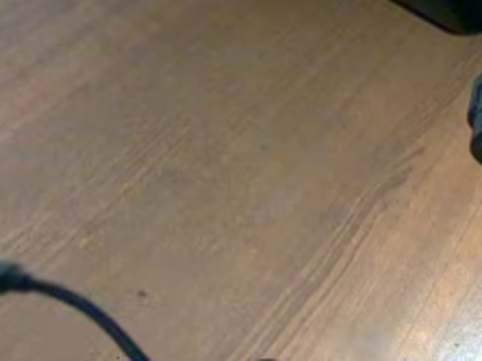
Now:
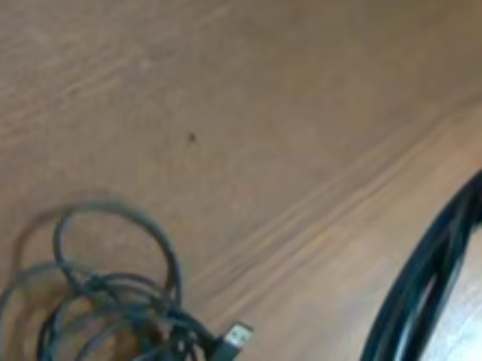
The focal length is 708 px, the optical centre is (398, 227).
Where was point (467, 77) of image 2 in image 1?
[381, 163]
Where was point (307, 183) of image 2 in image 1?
[260, 304]
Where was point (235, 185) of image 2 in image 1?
[194, 326]
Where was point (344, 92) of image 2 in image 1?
[273, 211]
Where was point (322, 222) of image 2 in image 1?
[284, 335]
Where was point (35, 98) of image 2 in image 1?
out of view
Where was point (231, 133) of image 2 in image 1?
[177, 279]
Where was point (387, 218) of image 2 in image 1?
[344, 313]
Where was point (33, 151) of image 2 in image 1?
out of view
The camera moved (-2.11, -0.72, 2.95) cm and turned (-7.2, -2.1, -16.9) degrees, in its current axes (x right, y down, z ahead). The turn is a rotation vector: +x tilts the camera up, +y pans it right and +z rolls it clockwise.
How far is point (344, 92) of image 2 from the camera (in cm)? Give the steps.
Same point in image 1: (273, 211)
Lens distortion: small
Without the rotation = (273, 211) rotated by (7.2, 2.1, 16.9) degrees = (321, 91)
Shift in x = 321 - 344 = -23 px
Pixels from centre = 321 - 398 = -77 px
Depth = (focal length × move right - pixels from centre × move ahead) / shift = (708 × (-2.11) - (-77) × 2.95) / (-23) = (-1493.88 - (-227.15)) / (-23) = -1266.73 / (-23) = 55.1 cm
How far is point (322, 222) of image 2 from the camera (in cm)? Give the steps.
Same point in image 1: (284, 335)
Lens distortion: small
Without the rotation = (284, 335) rotated by (7.2, 2.1, 16.9) degrees = (298, 213)
Shift in x = 298 - 322 = -24 px
Pixels from centre = 298 - 398 = -100 px
Depth = (focal length × move right - pixels from centre × move ahead) / shift = (708 × (-2.11) - (-100) × 2.95) / (-24) = (-1493.88 - (-295)) / (-24) = -1198.88 / (-24) = 50.0 cm
